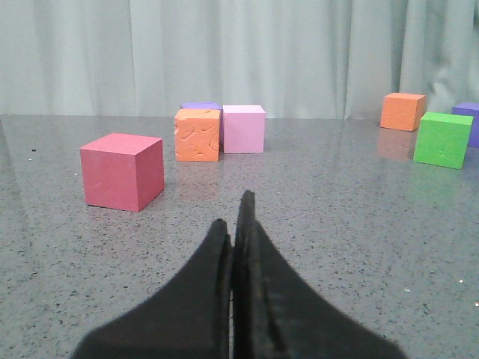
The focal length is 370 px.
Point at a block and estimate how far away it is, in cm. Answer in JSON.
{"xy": [122, 164], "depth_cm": 35.2}
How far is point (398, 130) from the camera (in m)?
0.699
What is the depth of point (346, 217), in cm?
36.3
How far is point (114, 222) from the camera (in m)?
0.347
